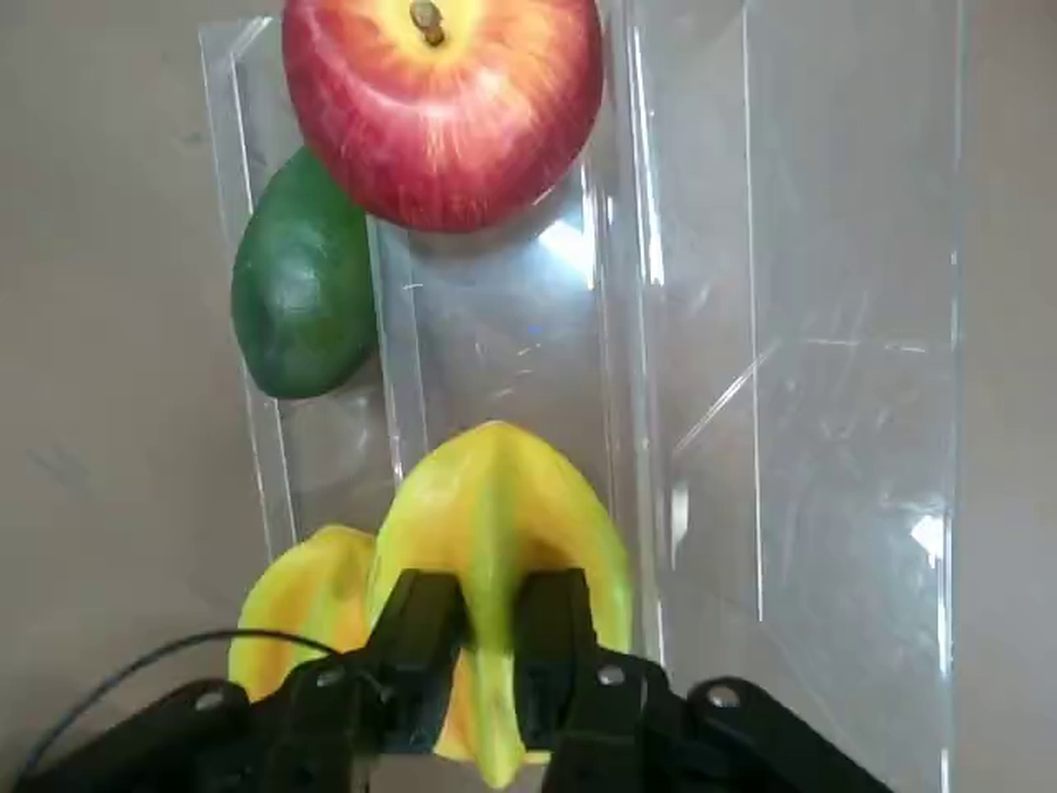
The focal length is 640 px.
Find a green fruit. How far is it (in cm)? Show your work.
Location: (304, 289)
Opposite edges: (287, 160), (312, 395)
Span in the image = sqrt((312 - 287)**2 + (395 - 160)**2) = 236 px
True span ~ 8.6 cm
Depth = focal length * true span / span in the image = 640 * 8.6 / 236 = 23.3 cm
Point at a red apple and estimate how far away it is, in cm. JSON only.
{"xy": [436, 99], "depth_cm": 13.6}
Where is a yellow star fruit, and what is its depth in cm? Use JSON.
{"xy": [496, 496], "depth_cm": 15.2}
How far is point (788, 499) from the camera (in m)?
0.309
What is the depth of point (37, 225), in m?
0.309
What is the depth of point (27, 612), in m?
0.340
